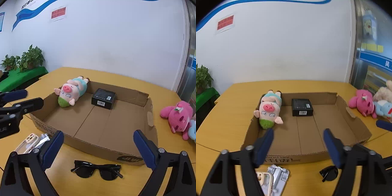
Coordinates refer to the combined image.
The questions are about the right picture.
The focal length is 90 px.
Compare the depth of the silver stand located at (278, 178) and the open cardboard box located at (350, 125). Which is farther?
The open cardboard box is deeper.
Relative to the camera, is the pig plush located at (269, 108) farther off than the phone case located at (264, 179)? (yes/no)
yes
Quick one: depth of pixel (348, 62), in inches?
The depth is 34.8 inches.
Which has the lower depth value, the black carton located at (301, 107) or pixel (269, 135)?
Closer: pixel (269, 135)
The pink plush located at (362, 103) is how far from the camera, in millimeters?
Approximately 446 millimeters.
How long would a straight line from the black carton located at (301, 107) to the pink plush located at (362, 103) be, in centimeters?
roughly 37.6 centimeters
